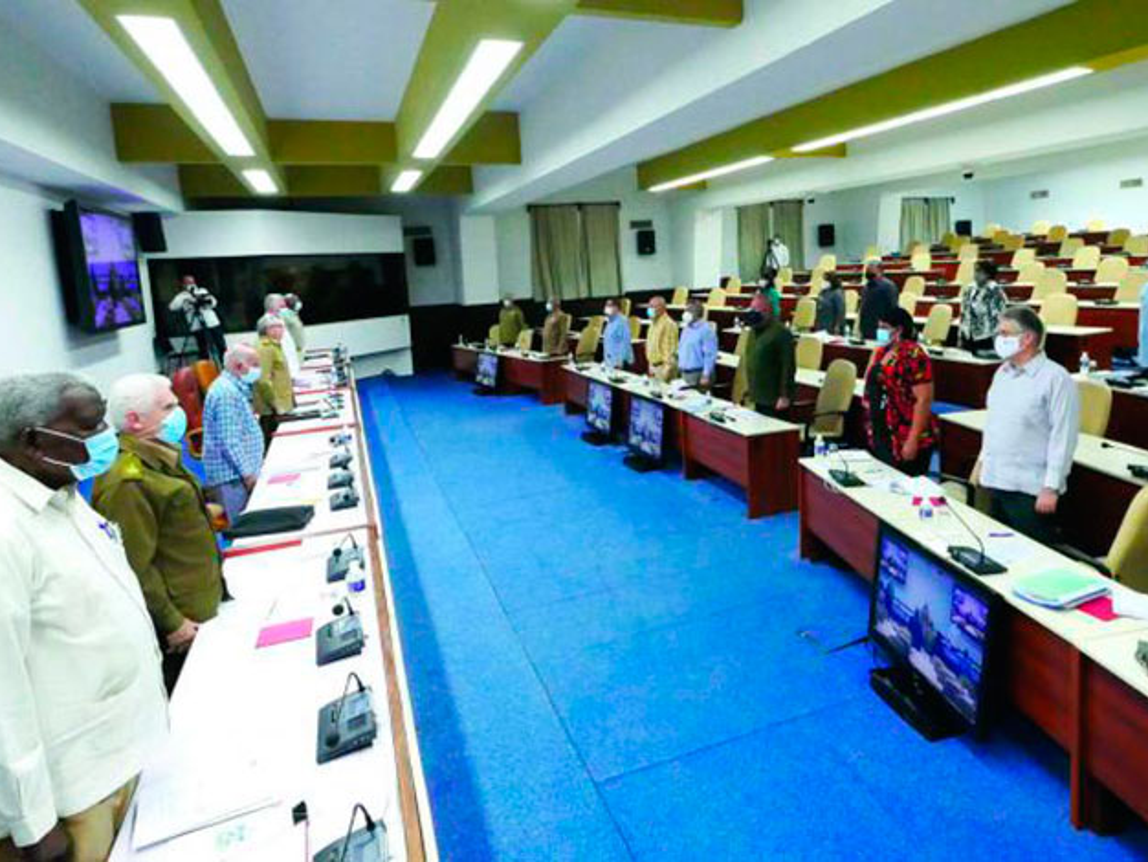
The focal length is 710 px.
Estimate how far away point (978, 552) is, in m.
2.814
